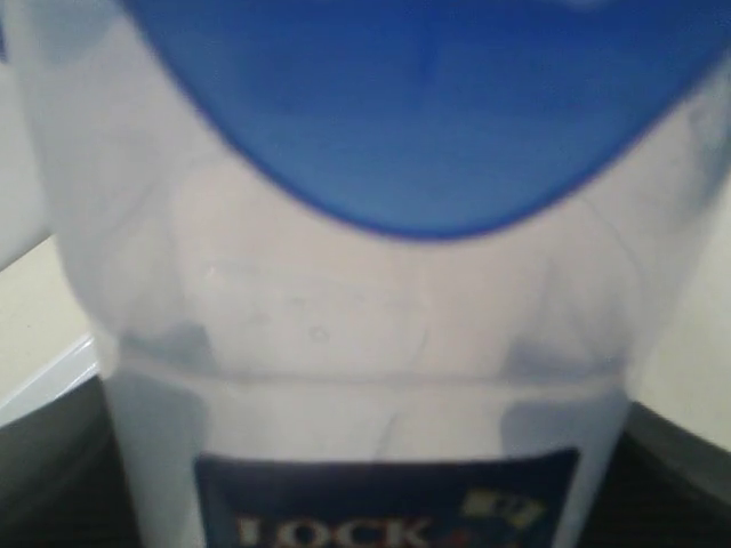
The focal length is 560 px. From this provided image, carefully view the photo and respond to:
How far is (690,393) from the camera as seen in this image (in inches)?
11.27

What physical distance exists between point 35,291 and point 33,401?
5.15 inches

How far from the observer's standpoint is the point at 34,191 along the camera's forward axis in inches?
19.16

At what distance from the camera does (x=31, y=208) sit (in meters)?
0.485

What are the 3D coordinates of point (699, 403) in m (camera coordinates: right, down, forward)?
(0.166, 0.076, 0.280)

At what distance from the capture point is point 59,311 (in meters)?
0.386

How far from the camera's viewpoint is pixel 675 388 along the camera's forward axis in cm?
29.0

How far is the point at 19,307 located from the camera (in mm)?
392

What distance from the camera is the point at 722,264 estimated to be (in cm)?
38.6

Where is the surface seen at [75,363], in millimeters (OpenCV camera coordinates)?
(-169, 68, 335)

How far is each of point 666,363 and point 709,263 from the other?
4.67 inches

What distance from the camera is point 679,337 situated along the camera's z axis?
32.5cm

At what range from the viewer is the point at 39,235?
49.0cm

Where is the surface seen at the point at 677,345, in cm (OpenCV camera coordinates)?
(17.7, 5.4, 31.9)
